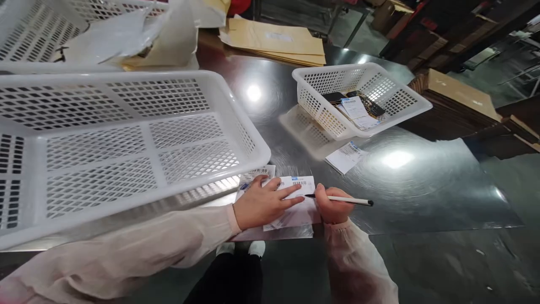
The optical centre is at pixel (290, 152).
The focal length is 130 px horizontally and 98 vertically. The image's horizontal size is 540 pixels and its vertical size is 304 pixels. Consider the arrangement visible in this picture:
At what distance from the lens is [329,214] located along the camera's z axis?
252 millimetres

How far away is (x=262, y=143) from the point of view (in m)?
0.231

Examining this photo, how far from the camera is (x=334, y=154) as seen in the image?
0.387 meters

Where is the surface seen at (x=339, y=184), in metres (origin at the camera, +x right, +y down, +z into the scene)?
(0.299, 0.255, 0.816)

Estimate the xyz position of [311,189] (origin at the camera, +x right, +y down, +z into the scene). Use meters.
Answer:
(0.052, 0.116, 0.322)

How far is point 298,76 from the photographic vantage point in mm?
358

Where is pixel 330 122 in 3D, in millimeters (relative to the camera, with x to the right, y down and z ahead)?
(113, -113, 369)

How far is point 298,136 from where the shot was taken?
53.0 cm

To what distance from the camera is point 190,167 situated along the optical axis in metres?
0.292

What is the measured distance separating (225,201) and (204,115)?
29.1 cm

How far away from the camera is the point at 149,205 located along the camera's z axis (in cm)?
24.9

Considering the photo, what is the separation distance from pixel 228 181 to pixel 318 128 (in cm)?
33.2

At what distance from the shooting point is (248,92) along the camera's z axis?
11.039 feet

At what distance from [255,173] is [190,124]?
0.235 metres

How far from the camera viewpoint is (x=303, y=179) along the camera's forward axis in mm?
331

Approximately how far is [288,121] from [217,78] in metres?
0.293
